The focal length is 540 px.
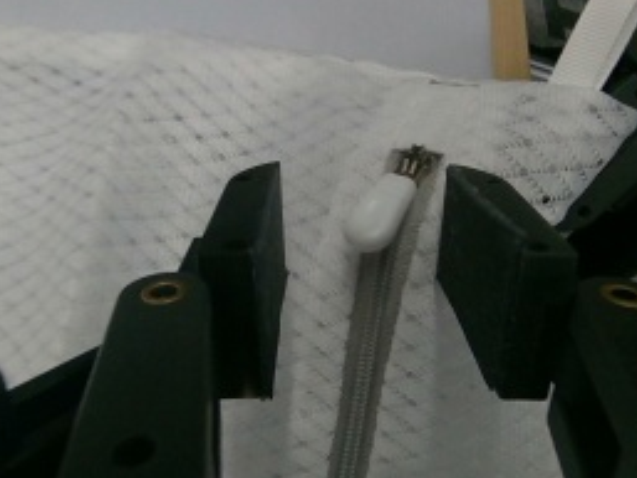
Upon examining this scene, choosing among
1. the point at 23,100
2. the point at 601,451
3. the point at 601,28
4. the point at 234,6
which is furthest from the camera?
the point at 234,6

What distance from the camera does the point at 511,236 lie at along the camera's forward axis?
0.08 m

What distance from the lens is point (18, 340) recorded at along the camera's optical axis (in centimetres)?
14.0

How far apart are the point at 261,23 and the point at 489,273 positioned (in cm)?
16.1

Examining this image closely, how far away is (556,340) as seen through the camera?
0.08 m

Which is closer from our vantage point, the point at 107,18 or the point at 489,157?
the point at 489,157

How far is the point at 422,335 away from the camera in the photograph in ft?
0.41

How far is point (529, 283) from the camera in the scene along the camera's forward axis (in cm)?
7.6

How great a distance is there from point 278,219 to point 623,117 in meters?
0.09

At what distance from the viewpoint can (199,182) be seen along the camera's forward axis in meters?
0.15

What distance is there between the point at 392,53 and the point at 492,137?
101 millimetres

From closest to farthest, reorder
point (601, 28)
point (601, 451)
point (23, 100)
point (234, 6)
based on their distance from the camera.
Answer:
point (601, 451), point (601, 28), point (23, 100), point (234, 6)

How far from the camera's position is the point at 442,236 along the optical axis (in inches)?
4.50

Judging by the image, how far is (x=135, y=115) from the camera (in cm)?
15.4

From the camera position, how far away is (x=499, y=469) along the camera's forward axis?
0.474 ft

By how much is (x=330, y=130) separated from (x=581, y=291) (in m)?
0.09

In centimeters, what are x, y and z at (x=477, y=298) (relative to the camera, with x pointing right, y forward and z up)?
(2.7, 9.1, -1.0)

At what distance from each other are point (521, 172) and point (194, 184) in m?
0.09

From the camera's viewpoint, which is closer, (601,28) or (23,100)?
(601,28)

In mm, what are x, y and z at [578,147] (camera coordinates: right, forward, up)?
(66, 134, 23)

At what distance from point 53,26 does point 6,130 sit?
0.04 metres

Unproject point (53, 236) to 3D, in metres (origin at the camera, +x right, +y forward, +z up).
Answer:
(-0.075, 0.152, 0.001)

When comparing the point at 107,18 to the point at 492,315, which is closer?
the point at 492,315
